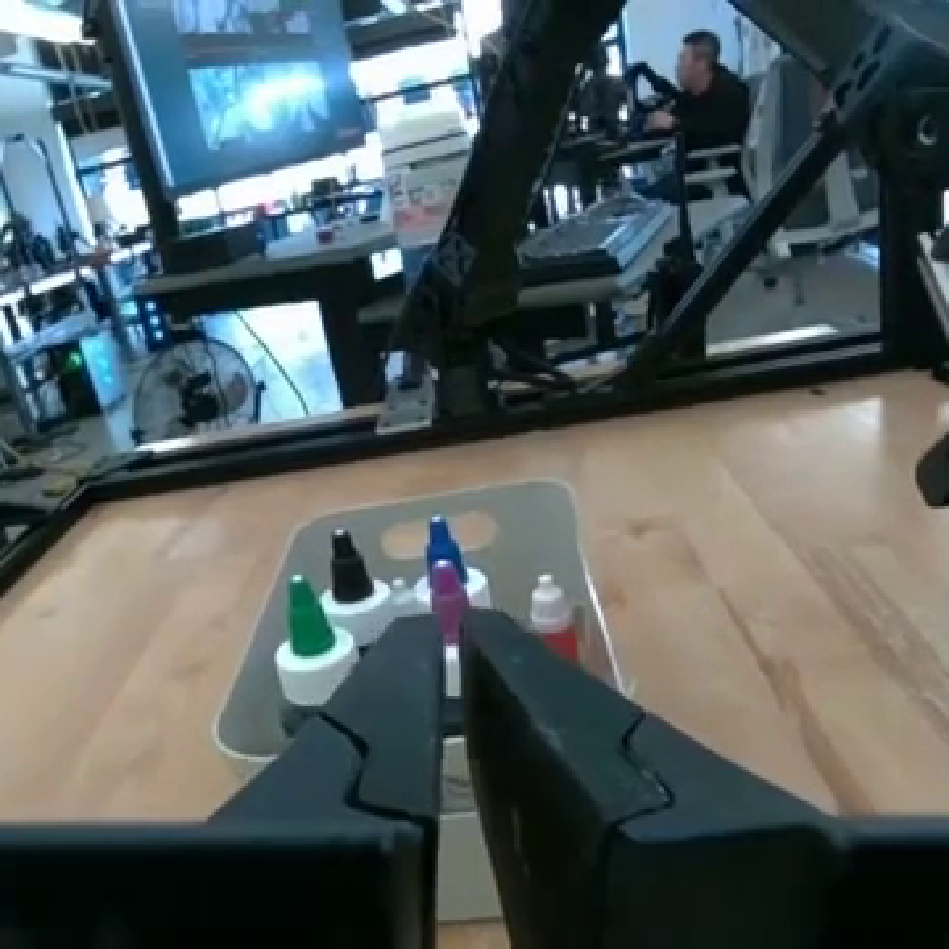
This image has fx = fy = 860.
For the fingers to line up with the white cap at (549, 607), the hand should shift 3 in right.
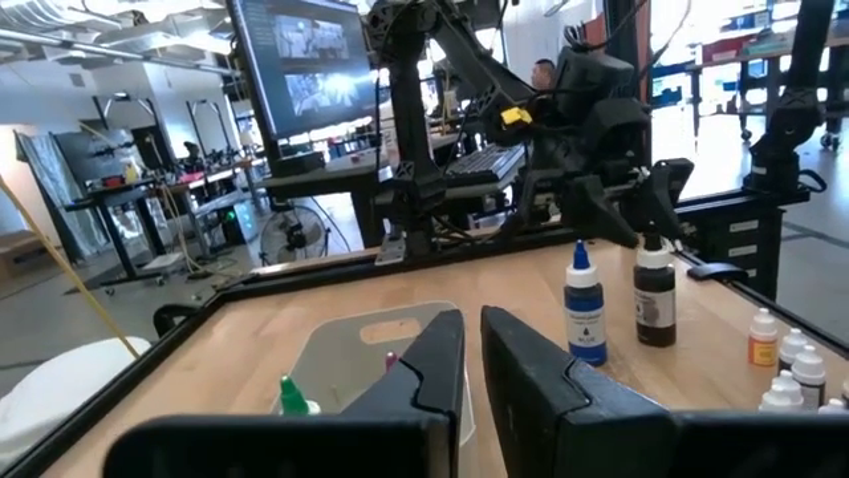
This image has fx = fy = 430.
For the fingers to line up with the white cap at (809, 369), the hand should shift 10 in right.
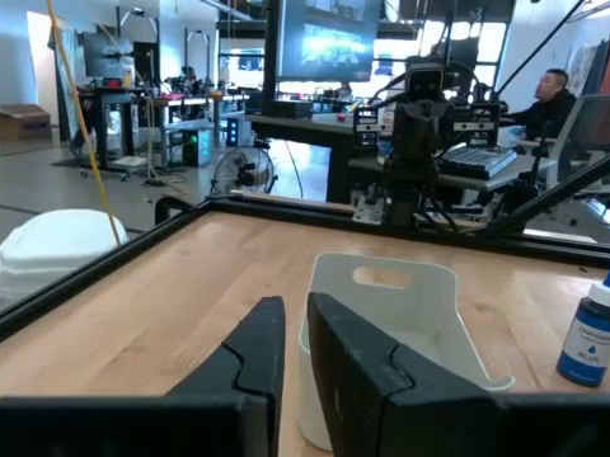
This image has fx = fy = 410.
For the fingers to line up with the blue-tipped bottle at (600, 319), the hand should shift 11 in right.
